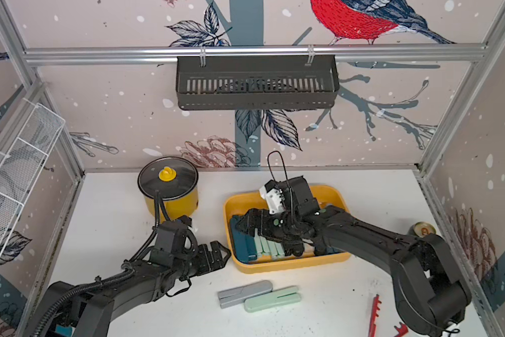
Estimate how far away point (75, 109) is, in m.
1.088
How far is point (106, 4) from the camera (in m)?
0.876
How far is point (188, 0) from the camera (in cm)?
87.6
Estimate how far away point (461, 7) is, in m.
0.879
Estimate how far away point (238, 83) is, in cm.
107.0
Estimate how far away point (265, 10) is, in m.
0.897
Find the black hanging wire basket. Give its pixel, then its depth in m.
(227, 82), 1.082 m
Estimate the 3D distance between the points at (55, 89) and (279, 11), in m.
0.653
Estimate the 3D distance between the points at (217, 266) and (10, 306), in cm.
54.3
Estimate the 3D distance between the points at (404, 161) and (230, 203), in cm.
65.3
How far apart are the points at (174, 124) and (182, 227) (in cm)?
49.2
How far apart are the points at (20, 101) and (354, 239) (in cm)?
85.9
